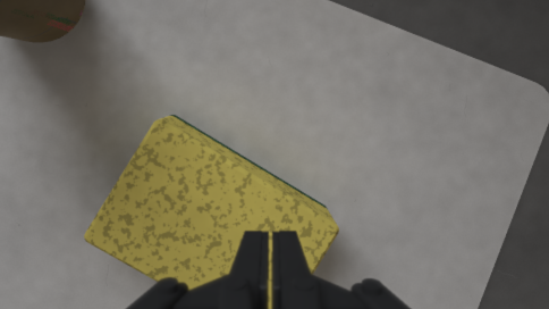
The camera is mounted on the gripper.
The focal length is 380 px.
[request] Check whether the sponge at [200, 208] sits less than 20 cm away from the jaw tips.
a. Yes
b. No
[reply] a. Yes
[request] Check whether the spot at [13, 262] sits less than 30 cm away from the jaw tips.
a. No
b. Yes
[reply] b. Yes
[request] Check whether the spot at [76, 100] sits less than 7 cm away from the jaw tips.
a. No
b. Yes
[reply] a. No
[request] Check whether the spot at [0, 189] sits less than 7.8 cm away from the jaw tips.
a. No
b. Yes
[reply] a. No
